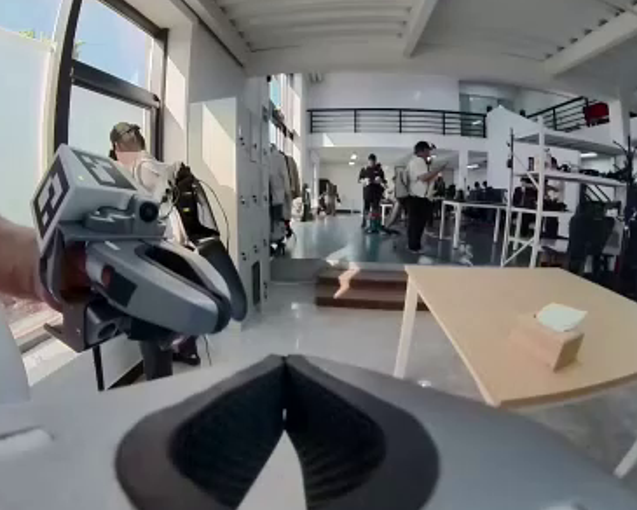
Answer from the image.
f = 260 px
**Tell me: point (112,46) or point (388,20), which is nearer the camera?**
Point (112,46) sits closer.

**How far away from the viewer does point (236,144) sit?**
That's 1.75 m.

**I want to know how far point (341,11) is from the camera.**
The camera is 1.91 m from point (341,11).

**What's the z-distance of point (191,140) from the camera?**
It's roughly 1.77 m from the lens.

